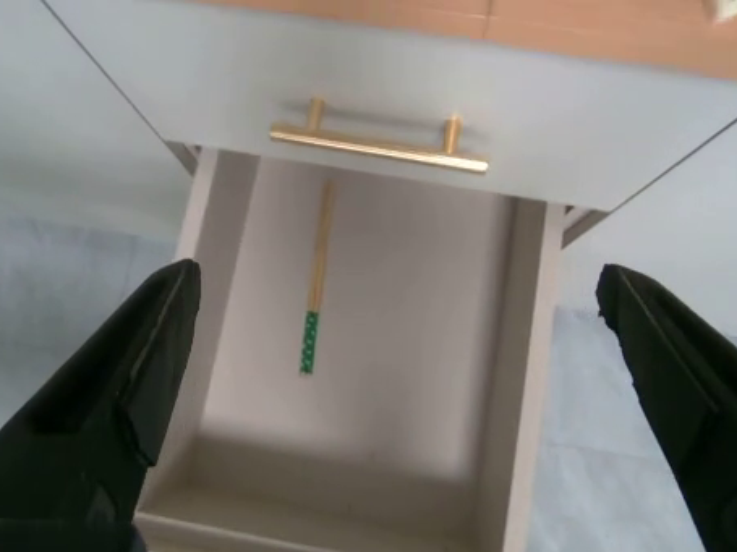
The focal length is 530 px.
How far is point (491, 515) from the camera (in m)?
0.493
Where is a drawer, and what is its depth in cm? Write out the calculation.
Location: (580, 127)
Edges: (91, 54), (693, 150)
Size in the image = √((693 − 91)² + (150 − 54)²) = 610 px
True size ≈ 38.0 cm
Depth = focal length × true size ÷ size in the image = 530 × 38.0 ÷ 610 = 33.0 cm
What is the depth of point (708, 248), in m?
0.512
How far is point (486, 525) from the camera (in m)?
0.500
